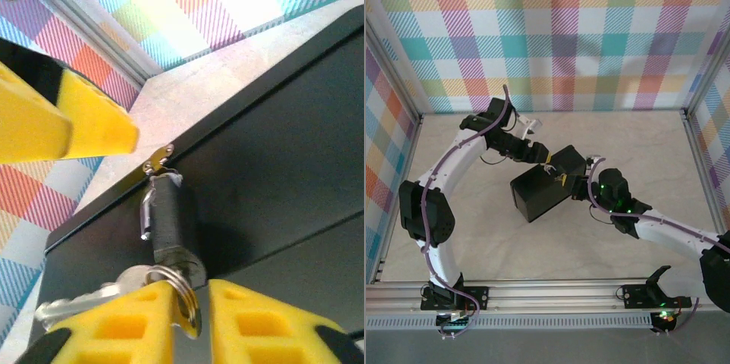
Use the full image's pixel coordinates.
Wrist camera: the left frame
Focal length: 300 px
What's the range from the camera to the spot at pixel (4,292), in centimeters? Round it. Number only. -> 63
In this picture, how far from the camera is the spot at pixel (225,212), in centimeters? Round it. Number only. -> 12
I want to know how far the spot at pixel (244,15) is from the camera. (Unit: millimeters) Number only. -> 535
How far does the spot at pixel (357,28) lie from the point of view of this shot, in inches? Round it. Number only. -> 5
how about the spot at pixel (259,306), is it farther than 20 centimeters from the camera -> no
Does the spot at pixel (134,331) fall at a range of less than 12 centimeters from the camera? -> yes
